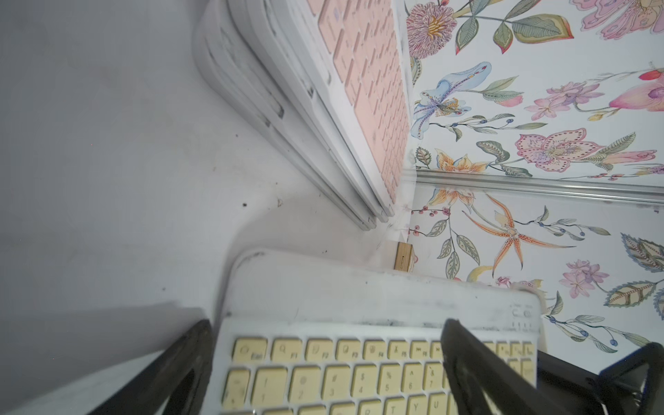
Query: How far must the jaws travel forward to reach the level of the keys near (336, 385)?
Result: 0.8 cm
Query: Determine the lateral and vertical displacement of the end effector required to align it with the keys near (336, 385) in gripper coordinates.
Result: right 0.4 cm and down 5.2 cm
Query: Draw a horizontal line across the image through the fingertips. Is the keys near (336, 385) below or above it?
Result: below
